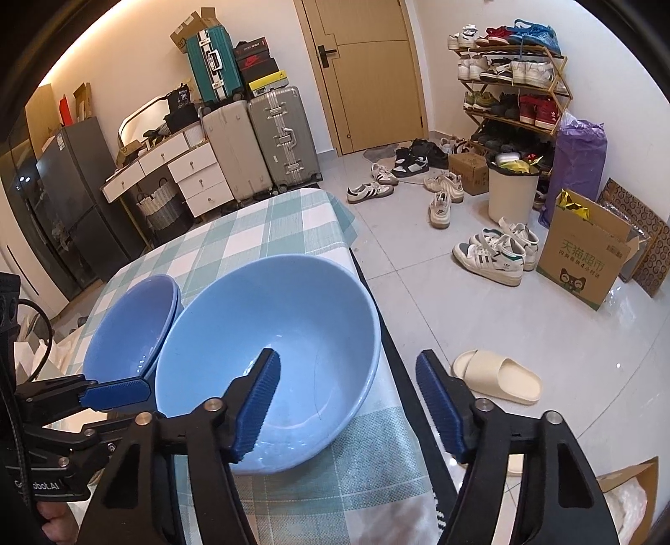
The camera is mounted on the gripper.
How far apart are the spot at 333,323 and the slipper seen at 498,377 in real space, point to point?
around 0.65 m
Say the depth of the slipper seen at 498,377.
around 0.62 m
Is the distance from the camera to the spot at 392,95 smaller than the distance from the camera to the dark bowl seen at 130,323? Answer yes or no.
no
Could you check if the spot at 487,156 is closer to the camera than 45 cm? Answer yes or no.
no
